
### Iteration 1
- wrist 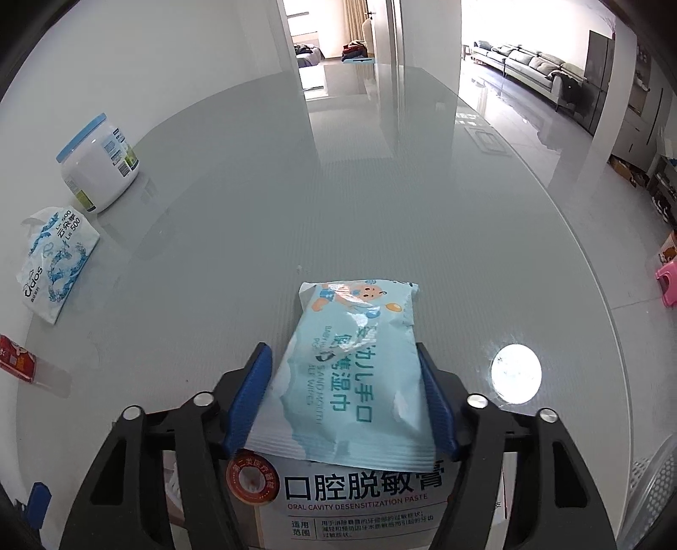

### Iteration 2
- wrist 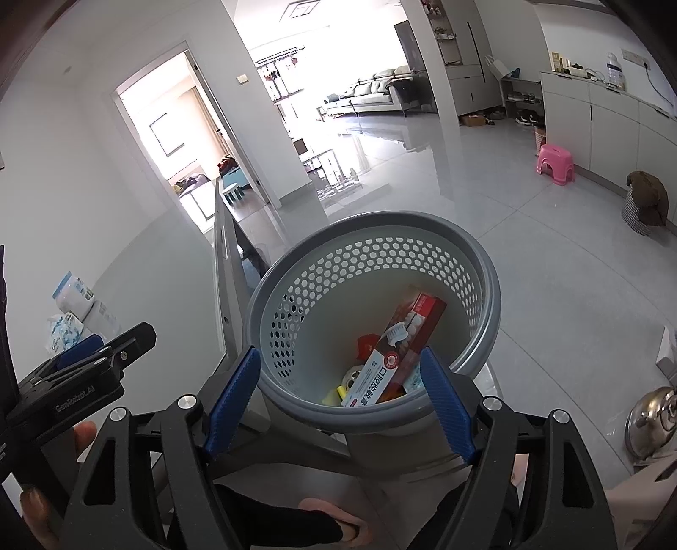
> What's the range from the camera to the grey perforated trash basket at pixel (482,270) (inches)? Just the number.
8.1
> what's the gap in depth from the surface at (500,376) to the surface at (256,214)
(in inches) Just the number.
69.7
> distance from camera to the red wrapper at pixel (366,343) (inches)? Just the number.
17.1
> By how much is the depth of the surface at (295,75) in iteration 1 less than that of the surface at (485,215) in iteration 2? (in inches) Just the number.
32.2
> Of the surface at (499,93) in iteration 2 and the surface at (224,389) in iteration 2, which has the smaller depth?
surface at (224,389) in iteration 2
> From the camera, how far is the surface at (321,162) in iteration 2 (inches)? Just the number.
119.7
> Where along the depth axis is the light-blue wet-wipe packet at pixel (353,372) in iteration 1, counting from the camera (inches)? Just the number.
3.7
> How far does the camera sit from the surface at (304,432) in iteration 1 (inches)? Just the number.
3.5
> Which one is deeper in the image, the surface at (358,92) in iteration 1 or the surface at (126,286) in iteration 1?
surface at (358,92) in iteration 1
